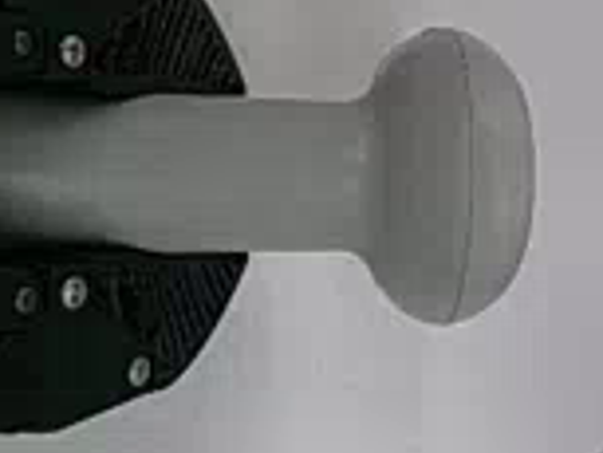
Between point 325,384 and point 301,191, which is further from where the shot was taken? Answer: Point 325,384.
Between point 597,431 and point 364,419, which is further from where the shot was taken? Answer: Point 597,431.
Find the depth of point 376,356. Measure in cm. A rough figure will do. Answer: 30 cm.
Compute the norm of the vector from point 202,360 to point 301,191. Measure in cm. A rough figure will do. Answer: 8 cm.
